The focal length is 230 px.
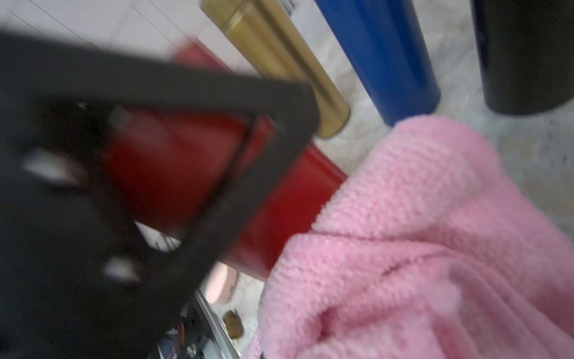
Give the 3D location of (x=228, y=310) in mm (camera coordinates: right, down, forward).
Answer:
(-85, 176, 322)

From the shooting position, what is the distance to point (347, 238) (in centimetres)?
5.6

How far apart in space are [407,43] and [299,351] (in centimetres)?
24.5

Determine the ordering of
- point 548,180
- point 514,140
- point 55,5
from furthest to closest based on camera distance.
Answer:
point 55,5 > point 514,140 > point 548,180

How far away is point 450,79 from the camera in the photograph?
0.266m

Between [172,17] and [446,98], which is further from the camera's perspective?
[172,17]

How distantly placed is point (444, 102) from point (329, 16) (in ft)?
0.502

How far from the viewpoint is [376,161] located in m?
0.061

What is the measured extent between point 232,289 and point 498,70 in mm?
383

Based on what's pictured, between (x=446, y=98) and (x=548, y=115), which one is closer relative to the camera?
(x=548, y=115)

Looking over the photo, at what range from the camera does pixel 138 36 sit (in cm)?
57.3

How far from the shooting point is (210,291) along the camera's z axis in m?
0.355

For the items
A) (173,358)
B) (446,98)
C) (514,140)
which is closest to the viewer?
(514,140)

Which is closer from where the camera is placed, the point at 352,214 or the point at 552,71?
the point at 352,214

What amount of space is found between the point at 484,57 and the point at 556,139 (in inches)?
3.18

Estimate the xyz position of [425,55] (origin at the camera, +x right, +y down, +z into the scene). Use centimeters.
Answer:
(13.3, -11.0, 23.2)

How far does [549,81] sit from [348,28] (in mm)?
156

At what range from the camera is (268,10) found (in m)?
0.257

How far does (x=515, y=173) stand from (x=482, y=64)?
0.086 m

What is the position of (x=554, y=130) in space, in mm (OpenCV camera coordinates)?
(210, -35, 186)

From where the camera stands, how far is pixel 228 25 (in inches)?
10.01

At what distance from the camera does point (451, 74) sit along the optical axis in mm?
269

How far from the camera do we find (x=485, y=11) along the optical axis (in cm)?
16.1
